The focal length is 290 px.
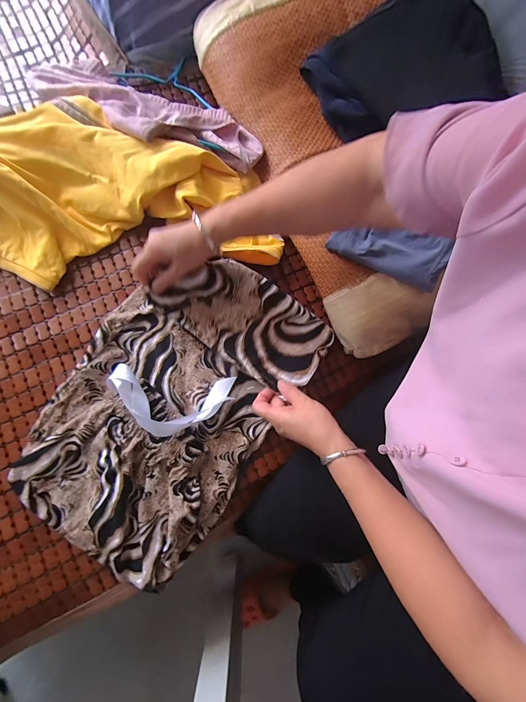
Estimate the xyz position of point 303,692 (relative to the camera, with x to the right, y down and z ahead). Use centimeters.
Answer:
(5.8, 49.0, 41.2)

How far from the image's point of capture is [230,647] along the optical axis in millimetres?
466

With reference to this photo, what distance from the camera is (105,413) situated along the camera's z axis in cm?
38.9

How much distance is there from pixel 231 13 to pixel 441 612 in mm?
809

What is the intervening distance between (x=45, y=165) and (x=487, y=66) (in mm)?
652

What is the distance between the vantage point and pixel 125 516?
37.6 cm

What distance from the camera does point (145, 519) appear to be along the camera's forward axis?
0.371 metres

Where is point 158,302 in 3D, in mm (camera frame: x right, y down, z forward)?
(-151, -69, 414)

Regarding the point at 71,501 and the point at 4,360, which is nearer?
the point at 71,501

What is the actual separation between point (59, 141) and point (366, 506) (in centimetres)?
63.3

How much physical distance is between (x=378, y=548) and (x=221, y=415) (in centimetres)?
24.6

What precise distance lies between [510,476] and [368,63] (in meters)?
0.523

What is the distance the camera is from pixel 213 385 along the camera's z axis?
43.8 cm

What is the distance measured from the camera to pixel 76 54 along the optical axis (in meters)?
0.520

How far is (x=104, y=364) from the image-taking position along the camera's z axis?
0.417 metres

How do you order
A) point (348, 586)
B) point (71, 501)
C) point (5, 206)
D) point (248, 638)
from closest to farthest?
1. point (71, 501)
2. point (5, 206)
3. point (348, 586)
4. point (248, 638)

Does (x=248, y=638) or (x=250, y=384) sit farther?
(x=248, y=638)

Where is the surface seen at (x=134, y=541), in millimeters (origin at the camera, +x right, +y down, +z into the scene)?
(-165, 244, 369)

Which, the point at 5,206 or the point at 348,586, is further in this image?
the point at 348,586

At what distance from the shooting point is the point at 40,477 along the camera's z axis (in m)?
0.365

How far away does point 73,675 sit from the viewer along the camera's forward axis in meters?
0.708

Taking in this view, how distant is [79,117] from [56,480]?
54.2 cm

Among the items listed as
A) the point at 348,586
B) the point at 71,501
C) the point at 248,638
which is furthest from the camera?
the point at 248,638
